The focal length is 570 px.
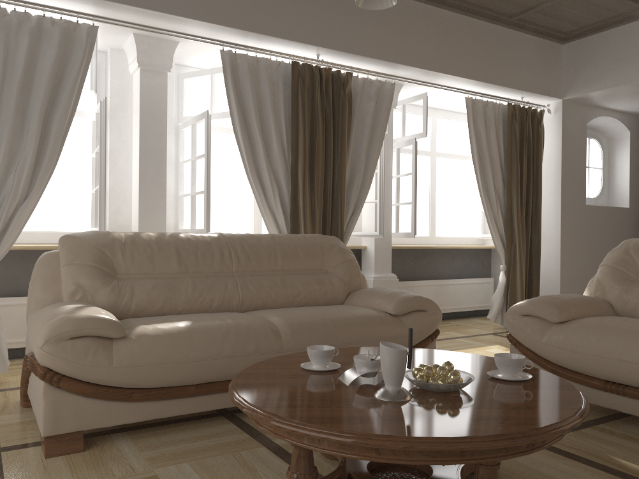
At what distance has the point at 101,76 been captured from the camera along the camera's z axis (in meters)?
4.38

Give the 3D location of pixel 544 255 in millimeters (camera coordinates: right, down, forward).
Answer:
(2344, 163, 5893)

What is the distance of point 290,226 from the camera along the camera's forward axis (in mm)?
4239

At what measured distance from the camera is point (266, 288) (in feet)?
10.7

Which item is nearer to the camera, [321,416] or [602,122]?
[321,416]

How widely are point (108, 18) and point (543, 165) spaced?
4404mm

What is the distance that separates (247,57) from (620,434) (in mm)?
3281

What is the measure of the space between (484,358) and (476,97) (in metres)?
4.00

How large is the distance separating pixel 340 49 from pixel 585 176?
319 centimetres

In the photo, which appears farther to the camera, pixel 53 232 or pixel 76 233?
pixel 53 232

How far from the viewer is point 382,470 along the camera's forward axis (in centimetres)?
201

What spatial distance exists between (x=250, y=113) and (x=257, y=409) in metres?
2.92

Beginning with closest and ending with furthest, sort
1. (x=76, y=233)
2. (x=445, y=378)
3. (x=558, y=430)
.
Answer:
(x=558, y=430), (x=445, y=378), (x=76, y=233)

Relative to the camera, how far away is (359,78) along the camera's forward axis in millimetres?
4646

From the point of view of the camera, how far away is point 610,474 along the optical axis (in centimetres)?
211

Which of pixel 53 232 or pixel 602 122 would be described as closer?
pixel 53 232

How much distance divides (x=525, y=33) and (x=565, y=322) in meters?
3.54

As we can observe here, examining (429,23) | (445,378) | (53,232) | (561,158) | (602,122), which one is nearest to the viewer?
(445,378)

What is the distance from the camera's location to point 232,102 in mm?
4055

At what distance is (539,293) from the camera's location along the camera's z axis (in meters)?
5.93

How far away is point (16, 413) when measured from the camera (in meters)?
2.77

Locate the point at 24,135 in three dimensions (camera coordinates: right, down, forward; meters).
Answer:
(-1.78, -0.62, 3.41)

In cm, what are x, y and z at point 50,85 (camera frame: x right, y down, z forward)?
(-163, -93, 342)
